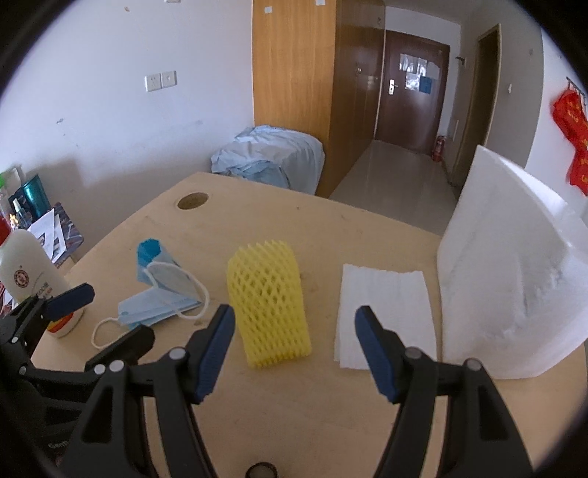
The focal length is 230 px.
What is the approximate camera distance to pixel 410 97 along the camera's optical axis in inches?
100.14

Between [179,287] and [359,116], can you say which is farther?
[359,116]

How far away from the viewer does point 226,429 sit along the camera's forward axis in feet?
0.416

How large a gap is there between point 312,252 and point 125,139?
3.316ft

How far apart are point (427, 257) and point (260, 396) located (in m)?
0.259

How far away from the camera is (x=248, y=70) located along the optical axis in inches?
45.33

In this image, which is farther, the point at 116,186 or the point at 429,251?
the point at 116,186

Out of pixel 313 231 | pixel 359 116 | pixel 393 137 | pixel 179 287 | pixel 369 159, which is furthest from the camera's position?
pixel 393 137

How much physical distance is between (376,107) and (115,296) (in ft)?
12.139

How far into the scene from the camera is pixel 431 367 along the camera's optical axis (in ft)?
0.203

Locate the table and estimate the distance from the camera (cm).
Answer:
(331,235), 29.5 cm

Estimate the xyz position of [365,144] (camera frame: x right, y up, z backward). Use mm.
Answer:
(935, 1393, -2633)

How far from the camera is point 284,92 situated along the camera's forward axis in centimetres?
122.5

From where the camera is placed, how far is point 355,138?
2.017 m

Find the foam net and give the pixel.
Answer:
(266, 298)

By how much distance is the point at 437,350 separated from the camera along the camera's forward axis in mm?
171

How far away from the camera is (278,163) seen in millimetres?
1089

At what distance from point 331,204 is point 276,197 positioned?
0.297 feet

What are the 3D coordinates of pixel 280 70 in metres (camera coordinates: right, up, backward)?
(-0.093, 1.172, -1.119)
